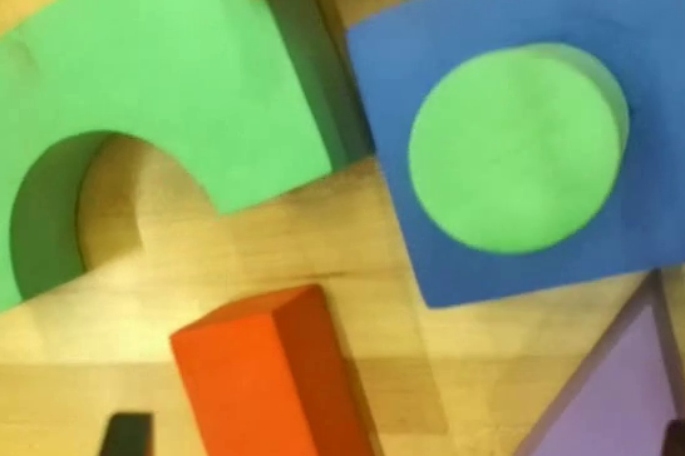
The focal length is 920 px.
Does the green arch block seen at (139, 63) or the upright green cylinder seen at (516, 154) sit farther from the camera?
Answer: The green arch block.
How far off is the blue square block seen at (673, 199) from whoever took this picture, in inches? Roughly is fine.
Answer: Approx. 8 in.
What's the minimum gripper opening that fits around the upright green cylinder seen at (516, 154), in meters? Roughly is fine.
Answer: Approx. 0.04 m.
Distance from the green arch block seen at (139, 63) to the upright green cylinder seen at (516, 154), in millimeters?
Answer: Approx. 120 mm.
